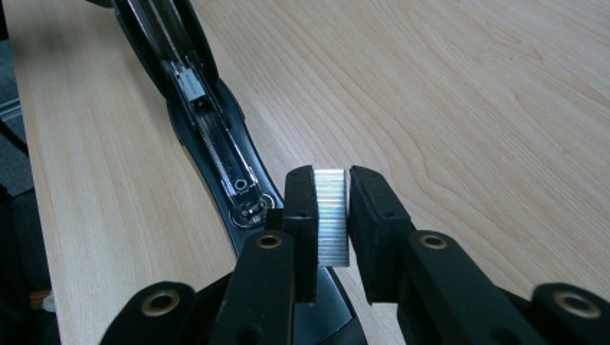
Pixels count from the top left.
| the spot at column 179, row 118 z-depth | 9 in |
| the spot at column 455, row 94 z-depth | 10 in |
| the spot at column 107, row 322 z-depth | 7 in |
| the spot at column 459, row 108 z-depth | 10 in |
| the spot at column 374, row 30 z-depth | 12 in |
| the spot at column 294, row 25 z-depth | 12 in |
